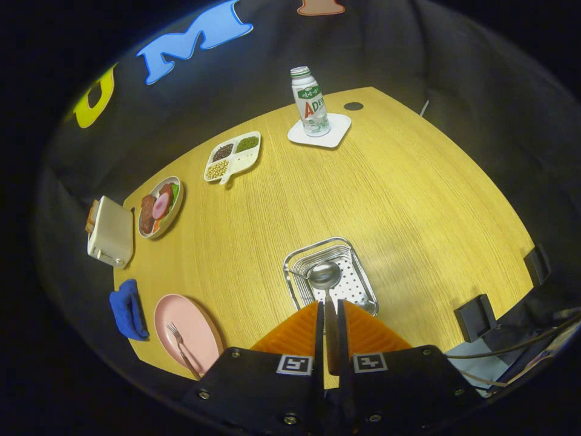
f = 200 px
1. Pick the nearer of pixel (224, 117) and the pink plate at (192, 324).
Closer: the pink plate at (192, 324)
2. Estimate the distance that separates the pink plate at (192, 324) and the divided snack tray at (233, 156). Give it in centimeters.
The distance is about 46.2 centimeters.
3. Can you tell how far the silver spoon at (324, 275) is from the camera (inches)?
Looks like 10.2 inches.
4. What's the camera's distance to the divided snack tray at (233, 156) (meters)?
It's about 0.496 meters away.
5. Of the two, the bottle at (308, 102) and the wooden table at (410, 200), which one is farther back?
That's the bottle.
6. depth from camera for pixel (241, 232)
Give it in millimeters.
Maybe 378 millimeters.
